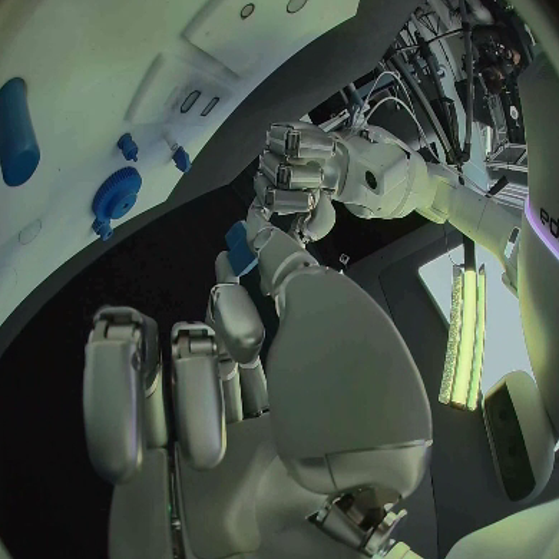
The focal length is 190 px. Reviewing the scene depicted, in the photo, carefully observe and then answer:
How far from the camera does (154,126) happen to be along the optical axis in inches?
5.57

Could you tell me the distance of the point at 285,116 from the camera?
434 mm

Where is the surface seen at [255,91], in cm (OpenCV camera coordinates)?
(-3.1, -21.6, 22.7)

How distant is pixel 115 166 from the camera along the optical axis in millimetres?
134

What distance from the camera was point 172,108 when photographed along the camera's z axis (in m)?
0.13

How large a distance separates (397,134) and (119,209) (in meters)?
1.46

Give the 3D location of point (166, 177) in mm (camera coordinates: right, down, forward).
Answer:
(-170, -130, 252)

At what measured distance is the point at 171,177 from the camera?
0.876 ft

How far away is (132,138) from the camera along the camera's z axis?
12.8cm

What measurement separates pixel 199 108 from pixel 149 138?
57 mm

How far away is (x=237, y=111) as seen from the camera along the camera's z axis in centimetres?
24.6

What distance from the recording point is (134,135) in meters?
0.13

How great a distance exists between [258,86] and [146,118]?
17.0 cm

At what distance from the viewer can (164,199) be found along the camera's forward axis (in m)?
0.32

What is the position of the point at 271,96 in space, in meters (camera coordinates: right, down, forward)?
(-0.011, -0.250, 0.276)
